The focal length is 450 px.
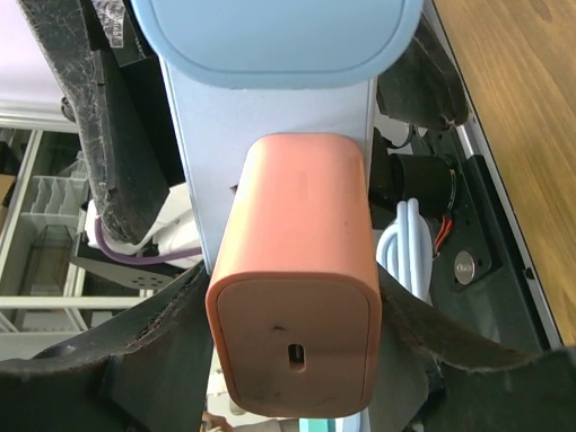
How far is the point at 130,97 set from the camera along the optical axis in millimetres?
167

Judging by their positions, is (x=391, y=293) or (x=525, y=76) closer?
(x=391, y=293)

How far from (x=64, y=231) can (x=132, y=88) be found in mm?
1856

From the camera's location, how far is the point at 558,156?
0.30 m

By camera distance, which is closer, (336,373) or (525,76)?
(336,373)

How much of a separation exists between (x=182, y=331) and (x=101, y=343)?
0.082 ft

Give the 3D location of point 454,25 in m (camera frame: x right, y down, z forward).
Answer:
(0.169, -0.194, 0.440)

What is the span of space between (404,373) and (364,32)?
5.9 cm

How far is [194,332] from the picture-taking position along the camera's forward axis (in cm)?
11.4

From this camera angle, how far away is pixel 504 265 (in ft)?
1.15

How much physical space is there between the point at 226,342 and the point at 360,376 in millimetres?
32

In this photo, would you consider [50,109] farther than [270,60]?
Yes

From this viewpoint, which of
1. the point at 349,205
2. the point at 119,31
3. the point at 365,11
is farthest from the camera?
the point at 119,31

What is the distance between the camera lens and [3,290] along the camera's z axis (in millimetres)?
1632

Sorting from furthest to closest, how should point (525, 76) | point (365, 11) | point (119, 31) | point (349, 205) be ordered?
point (525, 76) → point (119, 31) → point (349, 205) → point (365, 11)

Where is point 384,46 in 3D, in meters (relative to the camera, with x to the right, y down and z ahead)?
(0.017, -0.030, 0.078)

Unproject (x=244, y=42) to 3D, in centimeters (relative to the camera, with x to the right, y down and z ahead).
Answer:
(-0.8, -3.1, 7.9)

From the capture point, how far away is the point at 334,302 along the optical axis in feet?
0.29

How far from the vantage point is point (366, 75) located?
0.267 ft

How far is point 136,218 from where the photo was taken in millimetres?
120

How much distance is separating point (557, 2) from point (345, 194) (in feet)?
1.02

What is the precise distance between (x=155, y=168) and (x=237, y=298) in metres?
0.09

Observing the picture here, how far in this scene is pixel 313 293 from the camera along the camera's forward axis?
0.288 feet
